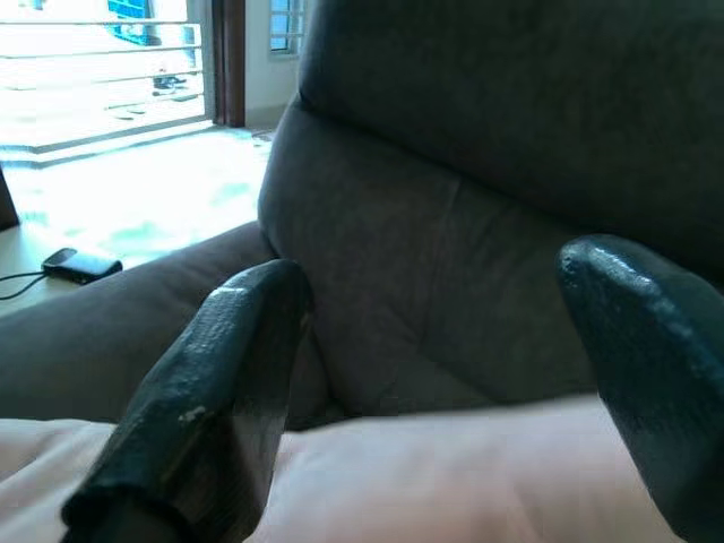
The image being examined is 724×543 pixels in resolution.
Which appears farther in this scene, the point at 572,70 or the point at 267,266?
the point at 572,70

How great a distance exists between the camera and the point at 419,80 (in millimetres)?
478

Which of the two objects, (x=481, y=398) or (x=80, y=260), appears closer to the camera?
(x=481, y=398)

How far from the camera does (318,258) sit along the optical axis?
55.5cm

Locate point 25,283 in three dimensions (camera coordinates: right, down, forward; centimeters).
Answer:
(-63.3, 4.0, 85.7)

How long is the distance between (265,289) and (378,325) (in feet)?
1.500

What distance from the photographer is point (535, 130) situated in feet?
1.412

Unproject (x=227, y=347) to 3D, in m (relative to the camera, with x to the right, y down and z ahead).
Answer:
(-0.019, 0.012, 0.064)

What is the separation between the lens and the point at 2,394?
1.230ft

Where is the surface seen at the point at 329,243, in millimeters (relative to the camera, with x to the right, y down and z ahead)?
(-41, -22, 546)

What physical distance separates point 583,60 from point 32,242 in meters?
1.035

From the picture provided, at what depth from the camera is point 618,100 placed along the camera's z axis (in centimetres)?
39.1

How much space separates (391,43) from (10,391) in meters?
0.476

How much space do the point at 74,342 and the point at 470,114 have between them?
442mm

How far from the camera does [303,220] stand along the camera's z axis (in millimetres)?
562

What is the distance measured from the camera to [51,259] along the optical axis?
88.4 centimetres

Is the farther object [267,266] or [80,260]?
[80,260]

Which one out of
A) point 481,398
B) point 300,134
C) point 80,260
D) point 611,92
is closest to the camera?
point 611,92

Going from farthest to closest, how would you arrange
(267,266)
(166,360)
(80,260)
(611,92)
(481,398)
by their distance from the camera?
(80,260), (481,398), (611,92), (267,266), (166,360)

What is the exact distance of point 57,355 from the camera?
1.371 ft

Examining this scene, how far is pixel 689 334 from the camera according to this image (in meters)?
0.061

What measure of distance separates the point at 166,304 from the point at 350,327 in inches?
8.15

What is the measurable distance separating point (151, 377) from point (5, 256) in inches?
42.66
